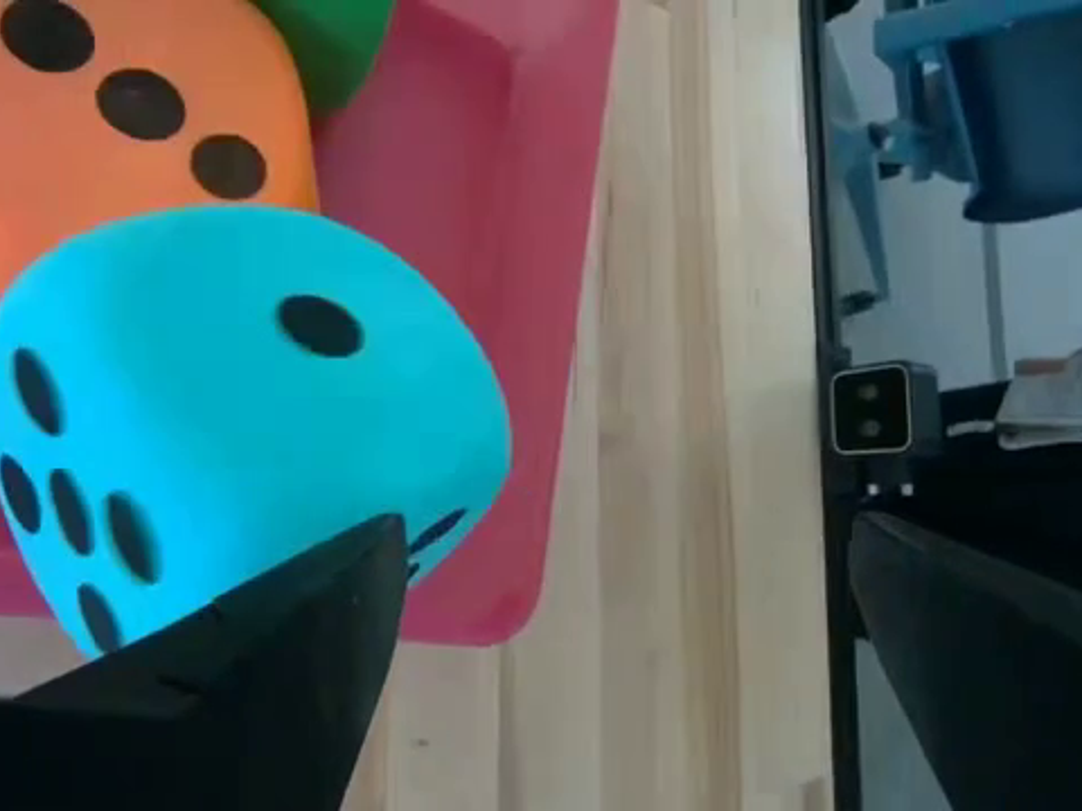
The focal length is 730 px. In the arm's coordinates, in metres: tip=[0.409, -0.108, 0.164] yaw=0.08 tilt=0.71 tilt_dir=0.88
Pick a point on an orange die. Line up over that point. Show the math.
Orange die: pixel (109, 109)
Where the gripper would land: (346, 524)
Gap right in the image ≈ -0.078 m
Gap up in the image ≈ 0.094 m
Image right, in the arm's axes = (cos(yaw), sin(yaw)) = (cos(0.08), sin(0.08)) = (0.997, 0.080)
Image up, in the arm's axes = (-sin(yaw), cos(yaw)) = (-0.080, 0.997)
Move = gap right · image right + gap up · image up = -0.078 · (0.997, 0.080) + 0.094 · (-0.080, 0.997) = (-0.085, 0.087) m
Goal = tip + move = (0.409, -0.108) + (-0.085, 0.087) = (0.324, -0.021) m
Distance to move = √((-0.085)² + 0.087²) = 0.122 m
Lined up before moving (within 0.02 m)? 0.122 ≥ 0.02, so no
